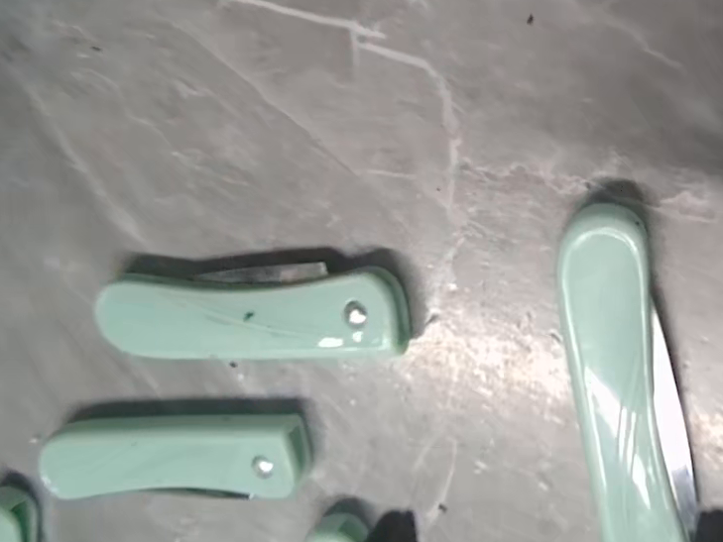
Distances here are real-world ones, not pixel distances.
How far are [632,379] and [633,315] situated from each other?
1.5 cm

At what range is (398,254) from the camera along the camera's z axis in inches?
7.15

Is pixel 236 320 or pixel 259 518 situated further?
pixel 259 518

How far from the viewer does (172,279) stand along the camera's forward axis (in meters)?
0.217

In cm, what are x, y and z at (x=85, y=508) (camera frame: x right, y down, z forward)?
(-8.7, 7.2, 27.0)

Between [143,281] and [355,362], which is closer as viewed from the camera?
[355,362]

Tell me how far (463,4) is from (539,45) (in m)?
0.021

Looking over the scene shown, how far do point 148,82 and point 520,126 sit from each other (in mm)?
111

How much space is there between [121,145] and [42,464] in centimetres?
10.2

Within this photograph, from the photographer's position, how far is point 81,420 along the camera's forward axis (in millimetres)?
259

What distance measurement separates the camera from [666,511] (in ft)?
0.522

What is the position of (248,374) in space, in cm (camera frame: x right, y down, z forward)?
(-3.0, 2.7, 21.9)

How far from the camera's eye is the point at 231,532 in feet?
0.786

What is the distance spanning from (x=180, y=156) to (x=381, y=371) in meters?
0.082

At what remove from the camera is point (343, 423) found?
0.676 ft

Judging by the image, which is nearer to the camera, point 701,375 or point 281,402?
point 701,375

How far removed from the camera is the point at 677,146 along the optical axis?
138 mm

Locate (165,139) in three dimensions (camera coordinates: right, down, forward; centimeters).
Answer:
(-5.3, -3.7, 20.9)

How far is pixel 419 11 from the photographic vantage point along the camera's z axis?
0.524 feet

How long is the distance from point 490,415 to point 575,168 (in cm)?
6.7

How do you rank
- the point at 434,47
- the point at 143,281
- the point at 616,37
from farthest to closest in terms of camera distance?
the point at 143,281 → the point at 434,47 → the point at 616,37

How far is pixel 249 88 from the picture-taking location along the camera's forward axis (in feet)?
0.625

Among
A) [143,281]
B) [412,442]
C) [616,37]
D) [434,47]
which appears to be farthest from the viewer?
[143,281]
